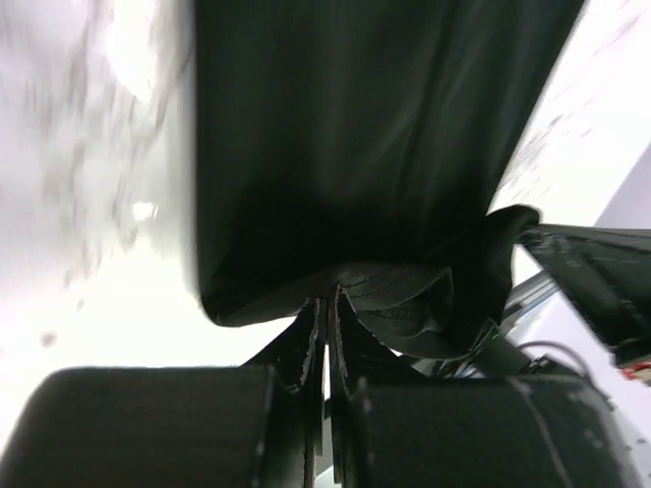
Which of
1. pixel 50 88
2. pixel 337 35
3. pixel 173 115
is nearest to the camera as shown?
pixel 50 88

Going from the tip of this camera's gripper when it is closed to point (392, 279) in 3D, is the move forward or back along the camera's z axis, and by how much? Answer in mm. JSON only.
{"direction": "forward", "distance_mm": 36}

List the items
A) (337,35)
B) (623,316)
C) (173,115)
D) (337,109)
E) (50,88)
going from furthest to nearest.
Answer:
(623,316)
(337,109)
(337,35)
(173,115)
(50,88)

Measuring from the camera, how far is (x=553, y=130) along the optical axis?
12.13 inches

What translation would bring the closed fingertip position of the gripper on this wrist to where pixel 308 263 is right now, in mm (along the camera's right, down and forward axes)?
(-10, -9, 56)

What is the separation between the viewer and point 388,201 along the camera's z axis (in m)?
0.22

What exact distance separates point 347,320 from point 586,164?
41.3 cm

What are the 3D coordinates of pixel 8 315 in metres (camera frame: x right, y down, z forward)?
(-0.101, 0.022, 0.124)

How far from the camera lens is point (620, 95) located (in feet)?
1.18

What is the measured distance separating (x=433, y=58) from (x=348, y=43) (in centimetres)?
5.3

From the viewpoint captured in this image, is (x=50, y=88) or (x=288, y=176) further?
(x=288, y=176)

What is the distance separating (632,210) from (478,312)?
540 millimetres

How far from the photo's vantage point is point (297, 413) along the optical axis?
0.156 feet

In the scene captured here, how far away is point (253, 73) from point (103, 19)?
0.148ft

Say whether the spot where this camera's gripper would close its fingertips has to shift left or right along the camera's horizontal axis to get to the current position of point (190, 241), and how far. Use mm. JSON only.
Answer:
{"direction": "left", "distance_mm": 52}

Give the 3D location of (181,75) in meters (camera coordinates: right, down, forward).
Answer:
(-0.044, -0.050, 0.116)

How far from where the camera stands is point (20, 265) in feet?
0.39

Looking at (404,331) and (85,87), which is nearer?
(85,87)

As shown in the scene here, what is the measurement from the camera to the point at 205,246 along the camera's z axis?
15.8 centimetres

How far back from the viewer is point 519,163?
303 millimetres

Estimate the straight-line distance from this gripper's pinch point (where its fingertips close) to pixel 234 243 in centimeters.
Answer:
4.7

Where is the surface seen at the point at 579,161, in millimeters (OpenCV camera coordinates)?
(246, -84, 391)

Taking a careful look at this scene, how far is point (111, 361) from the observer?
161 mm

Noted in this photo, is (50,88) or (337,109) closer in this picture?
(50,88)

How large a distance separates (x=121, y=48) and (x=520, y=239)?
0.735 feet

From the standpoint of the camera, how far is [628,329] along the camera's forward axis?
217mm

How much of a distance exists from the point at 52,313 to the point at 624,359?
0.27 meters
